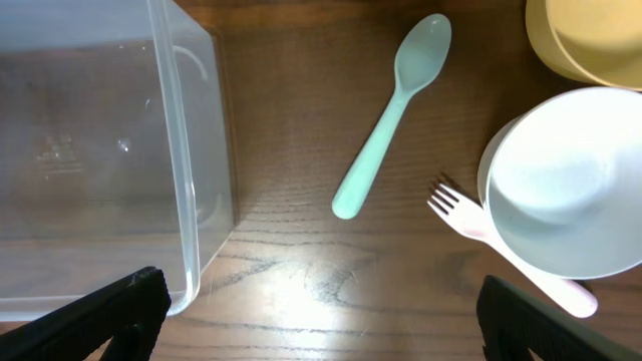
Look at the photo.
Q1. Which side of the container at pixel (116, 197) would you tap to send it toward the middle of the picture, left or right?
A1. left

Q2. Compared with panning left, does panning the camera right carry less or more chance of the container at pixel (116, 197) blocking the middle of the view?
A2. less

